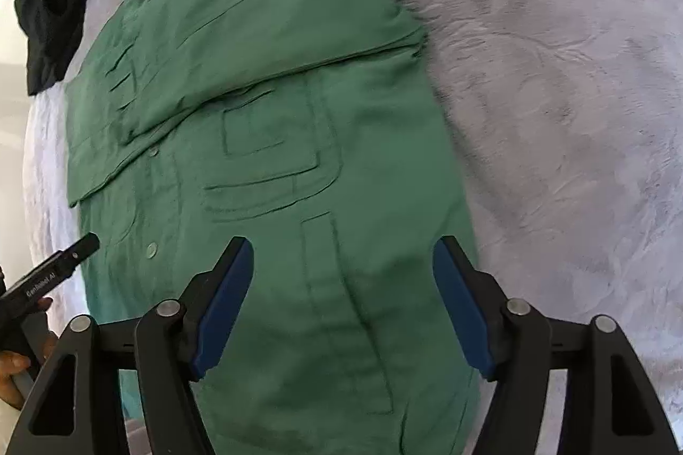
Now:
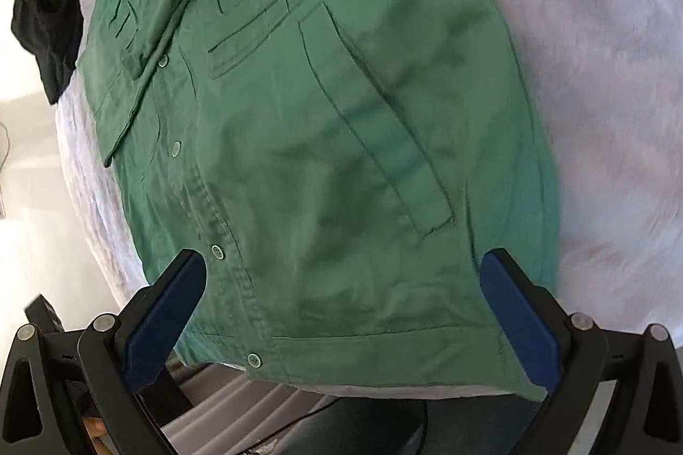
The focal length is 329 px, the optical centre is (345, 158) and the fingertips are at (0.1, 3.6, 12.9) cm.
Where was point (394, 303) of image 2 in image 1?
[332, 449]
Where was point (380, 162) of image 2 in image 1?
[345, 362]
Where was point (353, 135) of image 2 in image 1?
[329, 341]
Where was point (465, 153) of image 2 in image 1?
[415, 380]
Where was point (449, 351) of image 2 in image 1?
out of view
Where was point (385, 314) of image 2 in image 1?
[322, 453]
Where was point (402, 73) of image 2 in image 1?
[384, 311]
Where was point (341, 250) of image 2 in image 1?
[296, 404]
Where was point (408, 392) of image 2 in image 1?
out of view
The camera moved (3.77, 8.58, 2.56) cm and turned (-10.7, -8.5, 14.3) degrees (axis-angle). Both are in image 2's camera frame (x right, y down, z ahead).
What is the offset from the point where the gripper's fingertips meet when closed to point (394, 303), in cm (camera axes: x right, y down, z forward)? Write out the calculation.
Match in image 1: (332, 449)
Lens distortion: too large to triangulate
Depth ≈ 17.8 cm
Right of the camera ≈ 2.9 cm
Down from the camera ≈ 8.5 cm
Offset = (right, down, depth) - fingertips = (2.9, 8.5, 17.8) - (0.1, 3.6, 12.9) = (2.8, 4.9, 4.9) cm
If I closed now, would that point be between the fingertips? no
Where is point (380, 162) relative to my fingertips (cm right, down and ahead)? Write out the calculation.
Match in image 1: (345, 362)
Lens distortion: too large to triangulate
Depth ≈ 17.0 cm
Right of the camera = (x - centre x) × depth / focal length = (380 - 345) × 17.0 / 329 = 1.8 cm
Down from the camera = (y - centre y) × depth / focal length = (162 - 158) × 17.0 / 329 = 0.2 cm
Offset = (right, down, depth) - fingertips = (1.8, 0.2, 17.0) - (0.1, 3.6, 12.9) = (1.7, -3.4, 4.1) cm
If I closed now, would that point be between the fingertips? no
